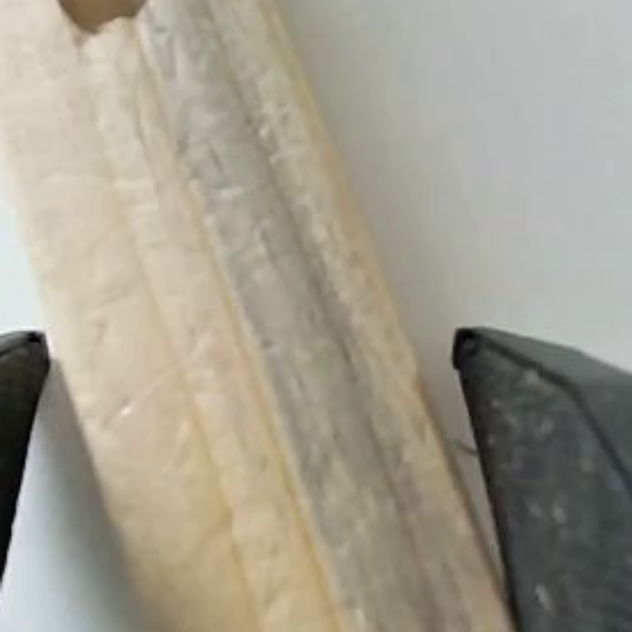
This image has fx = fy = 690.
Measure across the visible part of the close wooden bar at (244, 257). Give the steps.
Real size ~ 4.0 cm
Edge pixels: (50, 320), (354, 222)
Apparent size = sqrt((354 - 50)**2 + (320 - 222)**2) = 319 px
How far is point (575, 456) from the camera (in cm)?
6.7
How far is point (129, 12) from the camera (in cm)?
9.2
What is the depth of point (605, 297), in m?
0.108
